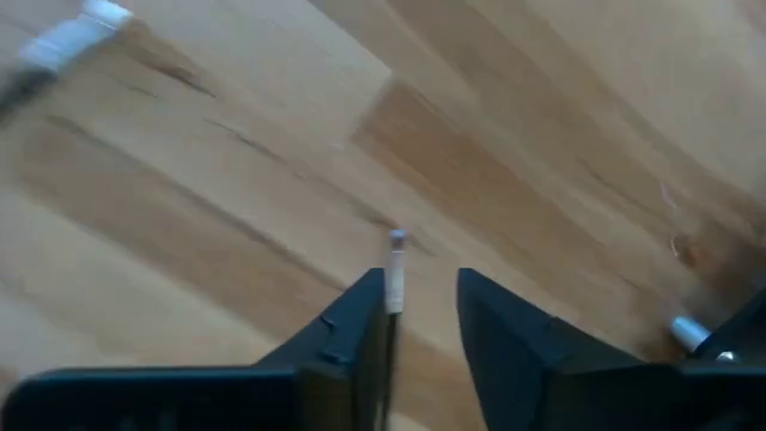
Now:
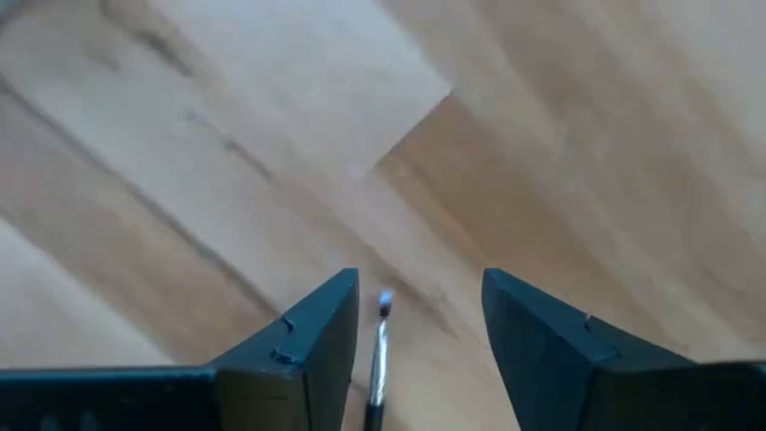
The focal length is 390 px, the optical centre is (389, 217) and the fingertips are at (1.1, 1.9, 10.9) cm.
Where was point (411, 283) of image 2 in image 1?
[393, 221]
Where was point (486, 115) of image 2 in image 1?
[420, 88]
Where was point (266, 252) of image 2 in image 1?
[283, 216]
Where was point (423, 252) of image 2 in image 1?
[396, 196]
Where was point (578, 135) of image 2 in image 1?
[488, 93]
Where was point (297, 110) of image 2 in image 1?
[286, 107]
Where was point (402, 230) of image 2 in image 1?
[379, 183]
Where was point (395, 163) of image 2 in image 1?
[364, 134]
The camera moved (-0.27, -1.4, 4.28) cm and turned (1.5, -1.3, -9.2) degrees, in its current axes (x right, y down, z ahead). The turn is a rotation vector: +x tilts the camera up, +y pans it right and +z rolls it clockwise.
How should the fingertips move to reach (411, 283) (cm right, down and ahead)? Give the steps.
Match in image 1: (393, 221)
Lens distortion: small
Corrected for the turn = (393, 221) rotated by (-1.5, 1.3, 9.2) degrees = (400, 232)
Parallax in y = 232 − 283 = -51 px
Pixels from centre = 232 − 217 = 15 px
Depth = (focal length × move down − pixels from centre × move ahead) / parallax = (390 × (-1.4) − 15 × 4.28) / (-51) = (-546 − 64.2) / (-51) = -610.2 / (-51) = 12.0 cm
Right of the camera = (x − centre x) × depth / focal length = (411 − 389) × 12.0 / 390 = 0.7 cm
Down from the camera = (y − centre y) × depth / focal length = (283 − 217) × 12.0 / 390 = 2.0 cm
Offset = (right, down, depth) − fingertips = (0.7, 2.0, 12.0) − (1.1, 1.9, 10.9) = (-0.4, 0.1, 1.1) cm
Would the fingertips close on that exact spot? maybe
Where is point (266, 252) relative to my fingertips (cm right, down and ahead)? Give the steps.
Match in image 1: (283, 216)
Lens distortion: small
Corrected for the turn = (283, 216) rotated by (-1.5, 1.3, 9.2) degrees = (293, 210)
Parallax in y = 210 − 252 = -42 px
Pixels from centre = 210 − 217 = -7 px
Depth = (focal length × move down − pixels from centre × move ahead) / parallax = (390 × (-1.4) − (-7) × 4.28) / (-42) = (-546 − (-29.96)) / (-42) = -516.04 / (-42) = 12.3 cm
Right of the camera = (x − centre x) × depth / focal length = (266 − 389) × 12.3 / 390 = -3.9 cm
Down from the camera = (y − centre y) × depth / focal length = (252 − 217) × 12.3 / 390 = 1.1 cm
Offset = (right, down, depth) − fingertips = (-3.9, 1.1, 12.3) − (1.1, 1.9, 10.9) = (-5.0, -0.8, 1.4) cm
Would the fingertips close on that exact spot? no
